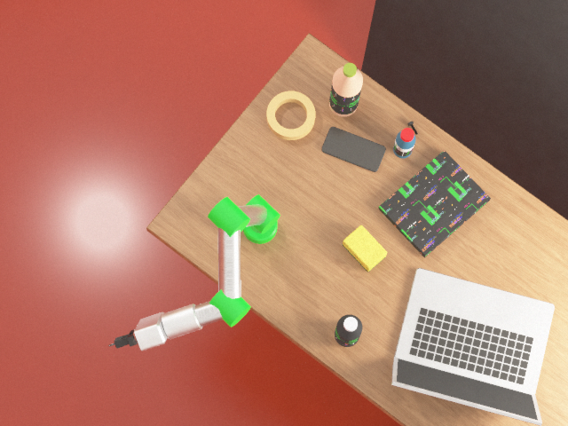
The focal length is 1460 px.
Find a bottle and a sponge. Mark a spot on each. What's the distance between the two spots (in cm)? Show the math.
Bottle: at (348, 330), depth ≈ 318.2 cm
Sponge: at (364, 248), depth ≈ 331.5 cm
Gap across the image ≈ 18.0 cm
Depth gap = 331.5 − 318.2 = 13.3 cm
Distance = √(gap across the image² + depth gap²) = √(18.0² + 13.3²) = 22.4 cm
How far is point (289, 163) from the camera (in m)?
3.41
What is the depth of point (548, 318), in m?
3.31
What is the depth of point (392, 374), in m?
3.13
